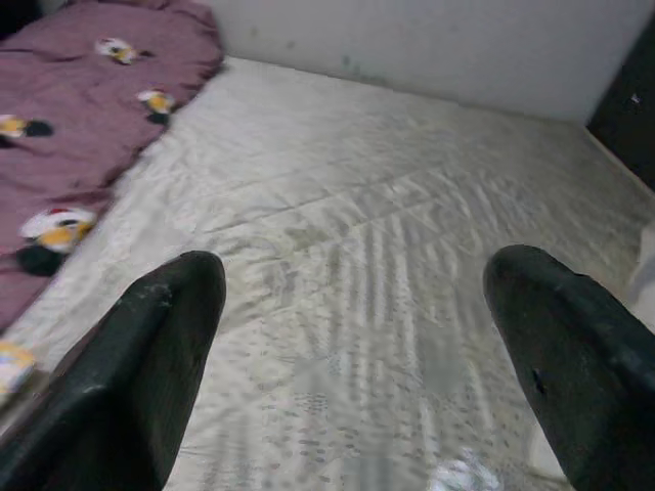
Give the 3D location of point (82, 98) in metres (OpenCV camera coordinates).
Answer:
(-0.535, -0.319, 0.894)

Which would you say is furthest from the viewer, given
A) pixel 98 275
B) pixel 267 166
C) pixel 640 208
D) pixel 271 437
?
pixel 640 208

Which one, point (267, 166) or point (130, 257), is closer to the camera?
point (130, 257)

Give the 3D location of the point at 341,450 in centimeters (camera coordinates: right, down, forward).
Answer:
(1.1, 21.4, 43.5)

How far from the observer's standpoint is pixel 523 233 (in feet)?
2.728

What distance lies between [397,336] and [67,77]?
3.086 feet

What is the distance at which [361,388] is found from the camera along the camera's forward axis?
496 mm

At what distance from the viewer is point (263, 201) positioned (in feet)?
2.502

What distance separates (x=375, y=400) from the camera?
0.485 meters

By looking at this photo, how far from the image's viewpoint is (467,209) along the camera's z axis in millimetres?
867

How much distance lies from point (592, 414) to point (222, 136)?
94.1 centimetres

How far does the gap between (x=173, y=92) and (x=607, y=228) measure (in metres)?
1.042

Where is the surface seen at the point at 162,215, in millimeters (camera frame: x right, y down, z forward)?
(-277, -51, 685)

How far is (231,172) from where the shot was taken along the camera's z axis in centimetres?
81.8

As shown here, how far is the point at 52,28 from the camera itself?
107.5 centimetres

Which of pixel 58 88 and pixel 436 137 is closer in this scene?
pixel 58 88

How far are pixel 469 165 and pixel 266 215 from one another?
0.567 meters

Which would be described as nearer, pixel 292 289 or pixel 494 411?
pixel 494 411

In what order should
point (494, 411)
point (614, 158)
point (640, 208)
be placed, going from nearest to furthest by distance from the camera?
point (494, 411) < point (640, 208) < point (614, 158)

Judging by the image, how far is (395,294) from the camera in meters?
0.631

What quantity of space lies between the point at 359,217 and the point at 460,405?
0.381 metres

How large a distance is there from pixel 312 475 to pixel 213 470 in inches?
3.80

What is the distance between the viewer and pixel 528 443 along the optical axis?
0.475 meters
